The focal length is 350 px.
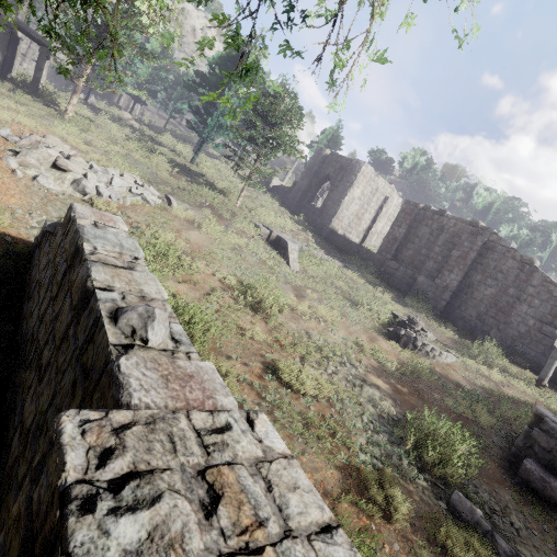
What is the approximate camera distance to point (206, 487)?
1777mm

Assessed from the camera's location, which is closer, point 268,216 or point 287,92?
point 287,92

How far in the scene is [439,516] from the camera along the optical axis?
643 cm

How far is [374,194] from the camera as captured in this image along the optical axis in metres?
29.7

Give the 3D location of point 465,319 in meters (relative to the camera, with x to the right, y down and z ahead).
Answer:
(10.64, 2.29, 19.72)

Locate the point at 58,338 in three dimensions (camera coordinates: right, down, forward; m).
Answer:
(-2.27, 0.61, 3.76)

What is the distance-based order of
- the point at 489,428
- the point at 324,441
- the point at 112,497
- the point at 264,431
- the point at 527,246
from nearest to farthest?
the point at 112,497, the point at 264,431, the point at 324,441, the point at 489,428, the point at 527,246

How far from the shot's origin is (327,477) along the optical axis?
616 cm

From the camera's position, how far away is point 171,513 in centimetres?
158

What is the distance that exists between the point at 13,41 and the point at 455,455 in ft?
106

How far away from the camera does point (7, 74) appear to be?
2338 centimetres

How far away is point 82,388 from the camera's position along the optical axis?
2.77m

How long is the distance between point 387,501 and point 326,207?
2444cm

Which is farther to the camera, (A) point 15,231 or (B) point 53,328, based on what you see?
(A) point 15,231

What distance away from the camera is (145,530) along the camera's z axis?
4.81 feet

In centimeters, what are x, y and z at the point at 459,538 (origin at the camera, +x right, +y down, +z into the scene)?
(292, 415, 577)

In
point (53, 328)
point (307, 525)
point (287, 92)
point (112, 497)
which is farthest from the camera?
point (287, 92)

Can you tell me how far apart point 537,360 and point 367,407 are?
13.3 m

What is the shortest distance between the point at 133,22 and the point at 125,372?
867 inches

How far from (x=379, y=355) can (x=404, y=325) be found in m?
3.48

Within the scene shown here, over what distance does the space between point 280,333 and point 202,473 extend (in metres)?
8.46

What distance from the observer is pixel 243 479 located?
1.92 metres

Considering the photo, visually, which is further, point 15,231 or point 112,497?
point 15,231
